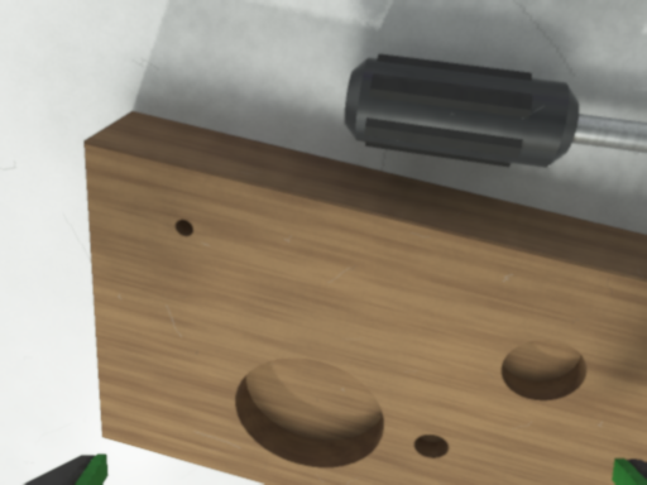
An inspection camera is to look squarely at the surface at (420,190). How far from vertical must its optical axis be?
90 deg
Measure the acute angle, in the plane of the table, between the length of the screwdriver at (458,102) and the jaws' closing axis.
4 deg
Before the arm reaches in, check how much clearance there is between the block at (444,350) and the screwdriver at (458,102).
9 mm
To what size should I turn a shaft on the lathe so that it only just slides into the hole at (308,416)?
42 mm
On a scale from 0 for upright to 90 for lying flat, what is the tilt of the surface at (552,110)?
55 deg
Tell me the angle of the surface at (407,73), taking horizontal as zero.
69 deg
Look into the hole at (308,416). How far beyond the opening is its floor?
10 mm
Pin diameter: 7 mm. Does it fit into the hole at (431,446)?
yes
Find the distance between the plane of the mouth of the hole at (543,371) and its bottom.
7 mm
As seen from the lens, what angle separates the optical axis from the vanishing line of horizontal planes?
58 deg
